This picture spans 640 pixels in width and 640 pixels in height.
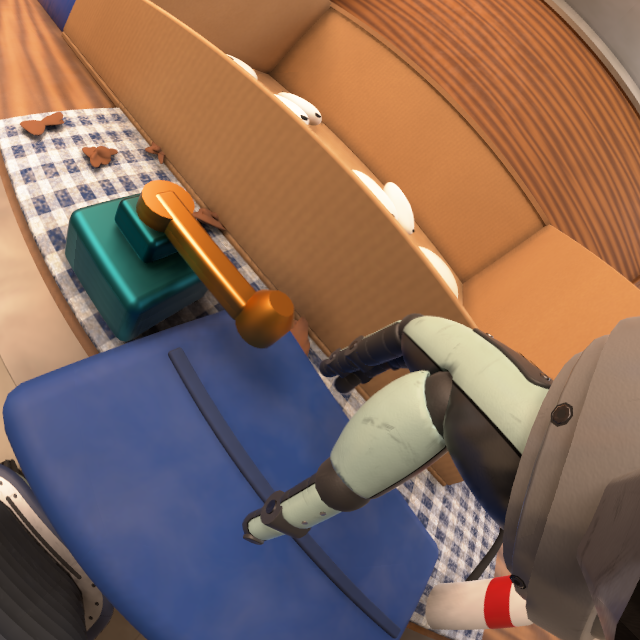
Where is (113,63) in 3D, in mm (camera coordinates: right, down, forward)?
(-272, -338, 254)

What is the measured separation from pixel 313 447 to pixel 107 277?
170 millimetres

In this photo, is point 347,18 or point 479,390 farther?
point 347,18

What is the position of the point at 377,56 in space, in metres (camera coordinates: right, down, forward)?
(0.167, -0.765, 0.683)

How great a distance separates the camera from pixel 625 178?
1094 mm

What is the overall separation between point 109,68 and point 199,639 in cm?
56.6

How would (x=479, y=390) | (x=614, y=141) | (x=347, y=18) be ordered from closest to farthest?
(x=479, y=390)
(x=347, y=18)
(x=614, y=141)

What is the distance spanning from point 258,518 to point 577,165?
2104 mm

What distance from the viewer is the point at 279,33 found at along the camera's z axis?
65.8 cm

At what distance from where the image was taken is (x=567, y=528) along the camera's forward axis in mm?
25

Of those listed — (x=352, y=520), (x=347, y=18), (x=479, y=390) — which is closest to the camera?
(x=479, y=390)

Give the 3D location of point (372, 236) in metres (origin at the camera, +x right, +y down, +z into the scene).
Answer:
(0.041, -0.066, 0.240)

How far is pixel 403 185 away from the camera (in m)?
0.843

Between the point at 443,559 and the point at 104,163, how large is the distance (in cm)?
54.2

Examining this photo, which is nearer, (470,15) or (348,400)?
(348,400)

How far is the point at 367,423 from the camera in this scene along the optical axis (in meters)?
0.078

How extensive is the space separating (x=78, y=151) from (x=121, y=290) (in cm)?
20.1

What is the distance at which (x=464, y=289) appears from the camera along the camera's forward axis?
841 millimetres

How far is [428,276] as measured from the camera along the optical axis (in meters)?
0.235

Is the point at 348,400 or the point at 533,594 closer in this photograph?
the point at 533,594

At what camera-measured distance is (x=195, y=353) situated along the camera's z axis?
0.592ft

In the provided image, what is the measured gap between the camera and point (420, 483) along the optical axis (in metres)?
0.305

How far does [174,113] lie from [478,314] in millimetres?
663
